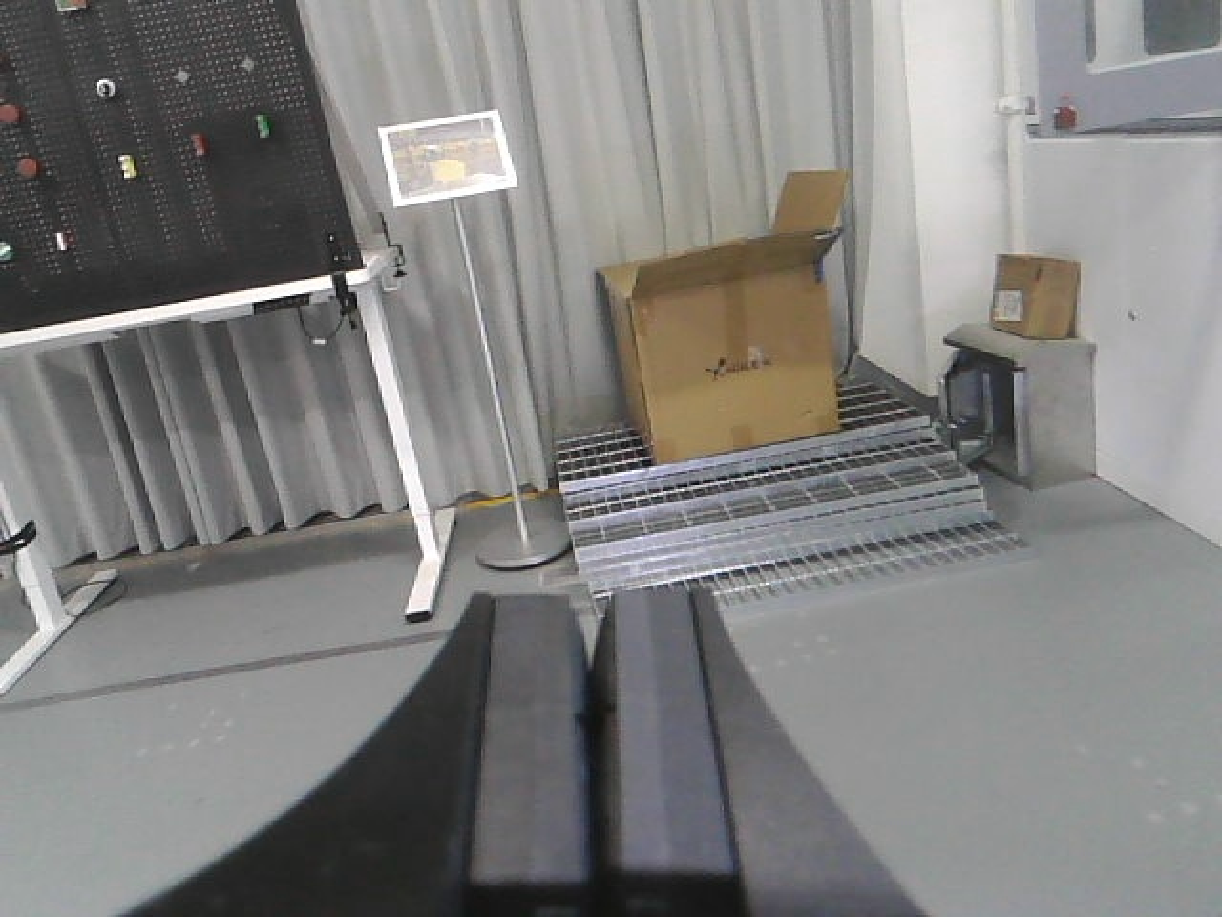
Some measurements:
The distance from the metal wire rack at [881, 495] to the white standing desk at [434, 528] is forty-six inches.
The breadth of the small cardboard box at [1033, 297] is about eight inches.
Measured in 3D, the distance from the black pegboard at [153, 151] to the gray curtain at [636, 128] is fifty-three inches.
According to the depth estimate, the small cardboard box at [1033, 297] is ninety-three inches from the camera.
